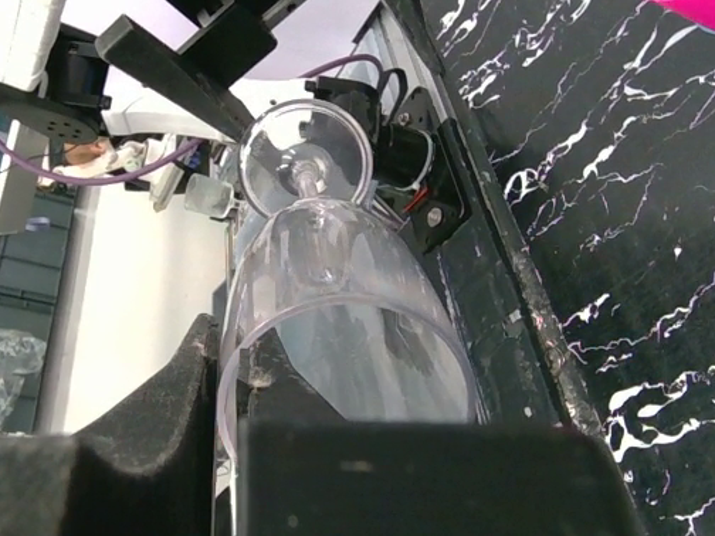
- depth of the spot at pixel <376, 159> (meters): 0.61
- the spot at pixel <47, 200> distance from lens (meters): 2.63
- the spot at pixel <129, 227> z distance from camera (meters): 2.79
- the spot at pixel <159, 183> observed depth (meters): 1.54
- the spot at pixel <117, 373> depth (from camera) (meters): 2.40
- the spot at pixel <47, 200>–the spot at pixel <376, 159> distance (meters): 2.48
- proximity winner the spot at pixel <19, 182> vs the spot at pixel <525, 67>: spot at pixel <525, 67>
